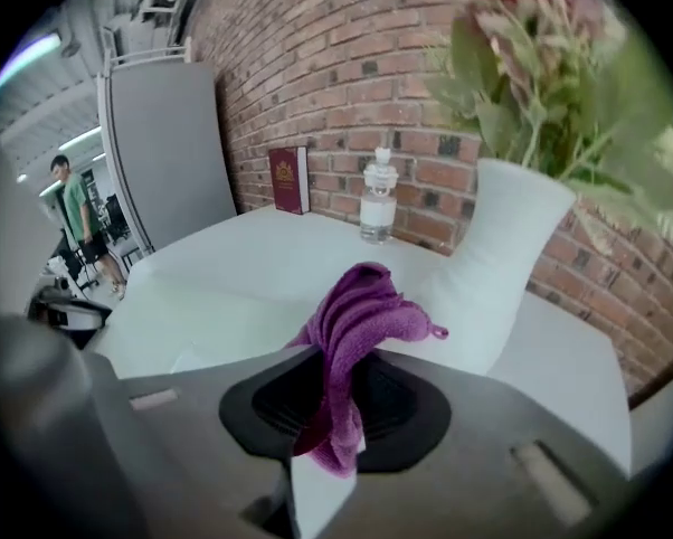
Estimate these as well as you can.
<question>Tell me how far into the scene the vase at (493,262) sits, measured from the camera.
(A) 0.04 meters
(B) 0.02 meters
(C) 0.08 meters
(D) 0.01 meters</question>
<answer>C</answer>
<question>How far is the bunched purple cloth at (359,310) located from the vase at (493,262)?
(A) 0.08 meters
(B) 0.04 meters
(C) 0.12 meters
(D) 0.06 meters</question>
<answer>A</answer>
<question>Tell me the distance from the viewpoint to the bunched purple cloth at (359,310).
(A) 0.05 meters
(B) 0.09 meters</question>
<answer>B</answer>
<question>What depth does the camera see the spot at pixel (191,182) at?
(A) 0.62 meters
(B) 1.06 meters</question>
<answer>A</answer>
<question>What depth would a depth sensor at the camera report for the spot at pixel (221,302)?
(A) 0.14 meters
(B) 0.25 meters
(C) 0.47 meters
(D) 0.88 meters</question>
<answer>B</answer>
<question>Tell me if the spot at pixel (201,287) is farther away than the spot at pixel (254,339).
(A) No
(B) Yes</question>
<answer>B</answer>
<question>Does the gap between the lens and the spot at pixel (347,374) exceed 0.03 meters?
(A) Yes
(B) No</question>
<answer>A</answer>
